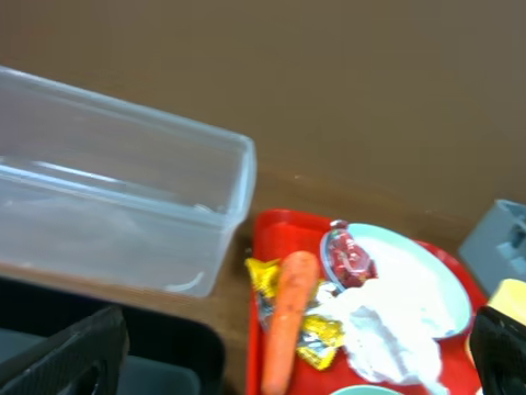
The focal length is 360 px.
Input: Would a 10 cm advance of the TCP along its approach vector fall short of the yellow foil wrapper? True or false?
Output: True.
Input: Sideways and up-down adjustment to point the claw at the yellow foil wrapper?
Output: Right by 1.6 cm, down by 17.4 cm.
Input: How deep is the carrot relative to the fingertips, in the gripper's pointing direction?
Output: 19.0 cm.
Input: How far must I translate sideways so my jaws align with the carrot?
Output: Left by 0.4 cm.
